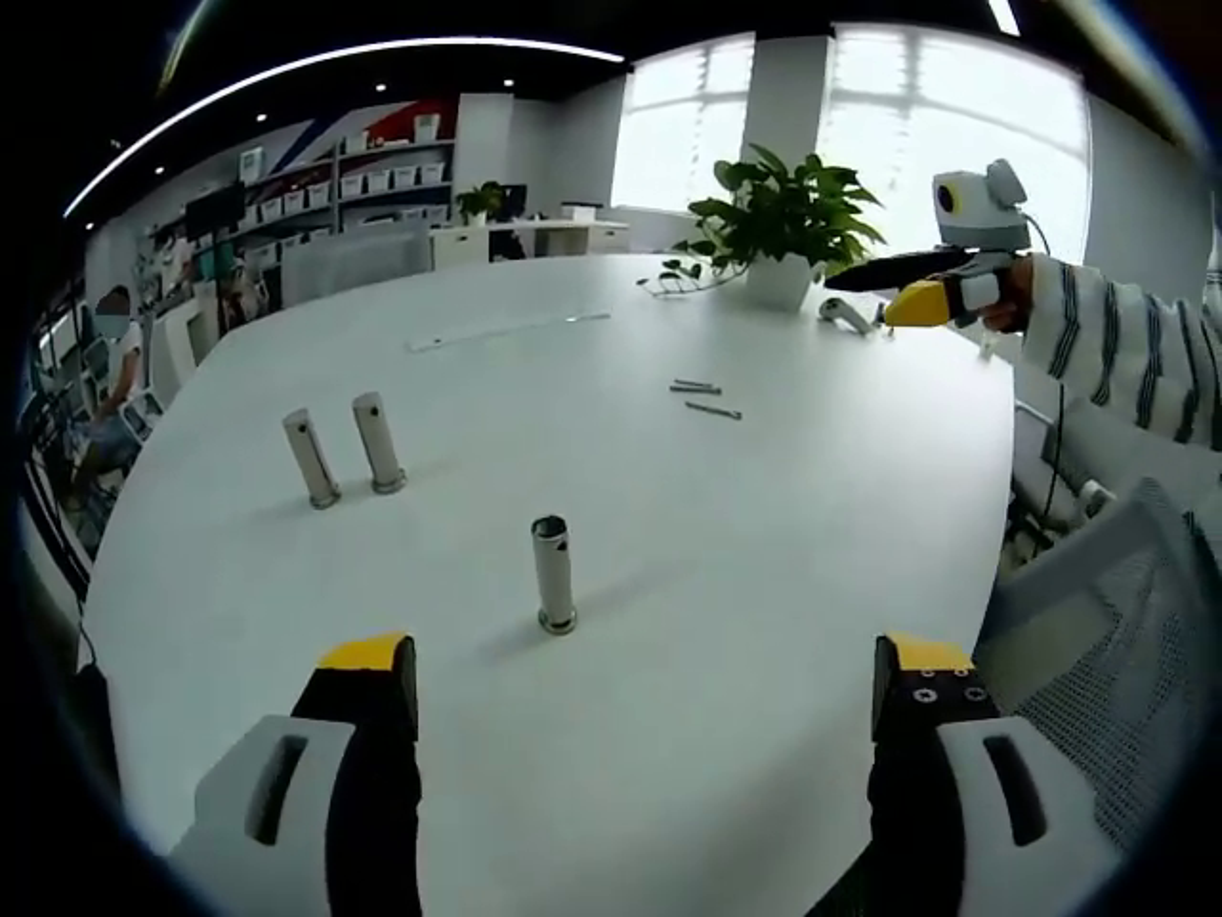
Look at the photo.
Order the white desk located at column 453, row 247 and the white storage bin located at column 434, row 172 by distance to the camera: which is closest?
The white desk is closest.
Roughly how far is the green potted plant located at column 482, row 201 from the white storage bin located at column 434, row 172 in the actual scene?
Estimated: 2111 millimetres.
